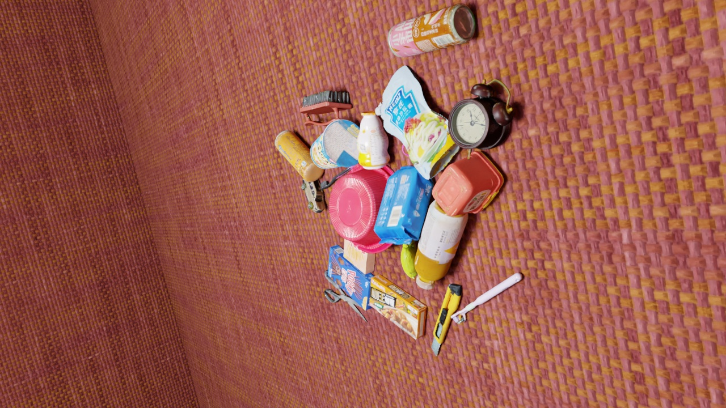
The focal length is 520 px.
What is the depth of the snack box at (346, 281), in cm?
122.4
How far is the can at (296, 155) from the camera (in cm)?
124.7
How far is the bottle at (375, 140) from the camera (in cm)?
100.2
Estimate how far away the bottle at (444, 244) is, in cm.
92.5
